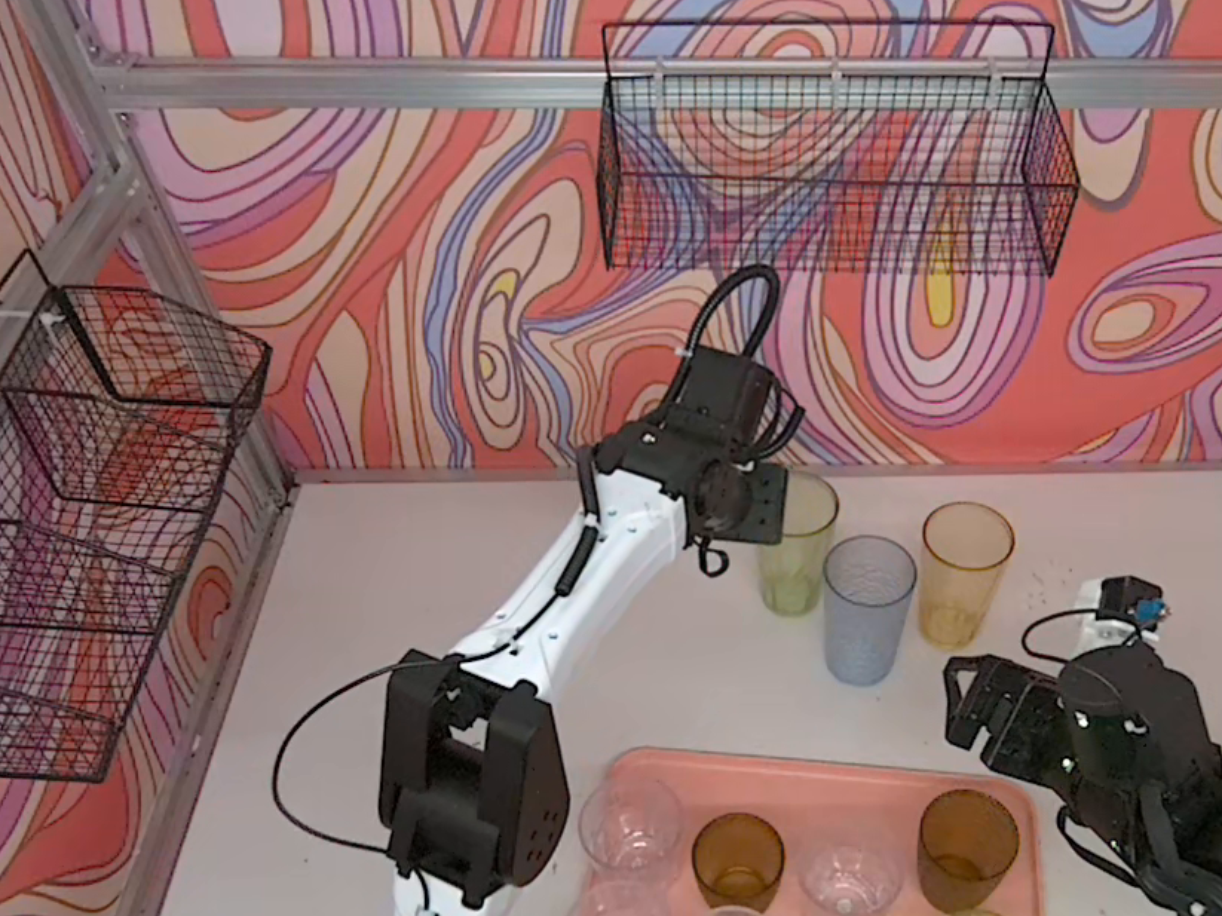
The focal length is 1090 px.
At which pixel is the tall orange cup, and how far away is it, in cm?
(965, 545), 98.9 cm
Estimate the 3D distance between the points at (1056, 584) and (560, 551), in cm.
64.9
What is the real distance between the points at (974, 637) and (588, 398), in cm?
49.1
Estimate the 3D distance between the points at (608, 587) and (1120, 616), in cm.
31.8
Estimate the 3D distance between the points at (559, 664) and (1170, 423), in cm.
88.5
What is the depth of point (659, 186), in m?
1.015
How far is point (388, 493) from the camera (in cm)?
125.8
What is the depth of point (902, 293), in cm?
110.2
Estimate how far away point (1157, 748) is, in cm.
56.1
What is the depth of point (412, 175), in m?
0.997
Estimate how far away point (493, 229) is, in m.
1.041
